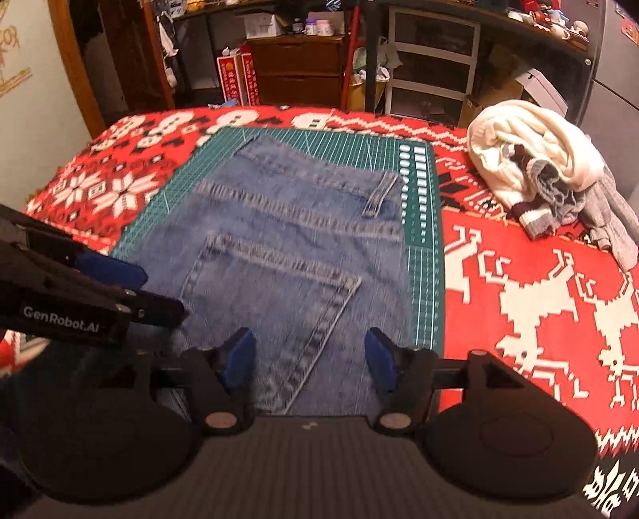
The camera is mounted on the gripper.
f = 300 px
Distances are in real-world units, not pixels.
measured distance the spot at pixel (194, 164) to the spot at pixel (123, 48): 230.6 centimeters
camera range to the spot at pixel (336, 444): 4.7 centimeters
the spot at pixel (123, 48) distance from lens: 149.7 centimeters
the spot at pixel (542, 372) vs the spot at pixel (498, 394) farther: The spot at pixel (542, 372)
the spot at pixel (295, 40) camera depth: 112.4 centimeters
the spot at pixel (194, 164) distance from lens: 33.6 centimeters
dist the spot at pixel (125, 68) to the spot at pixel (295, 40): 162.5 centimeters
